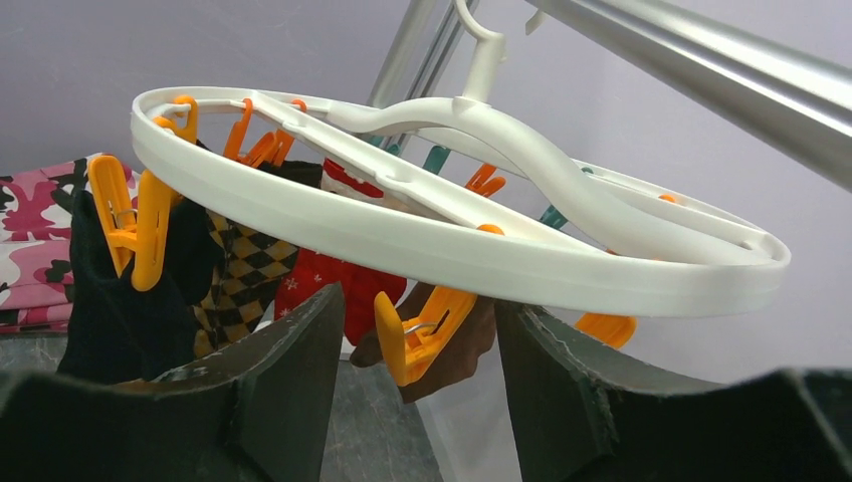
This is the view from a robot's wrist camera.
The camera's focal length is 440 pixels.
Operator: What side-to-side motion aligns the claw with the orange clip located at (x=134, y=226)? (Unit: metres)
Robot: 0.124 m left
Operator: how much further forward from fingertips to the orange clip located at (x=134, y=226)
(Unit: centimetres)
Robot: ~4.2 cm
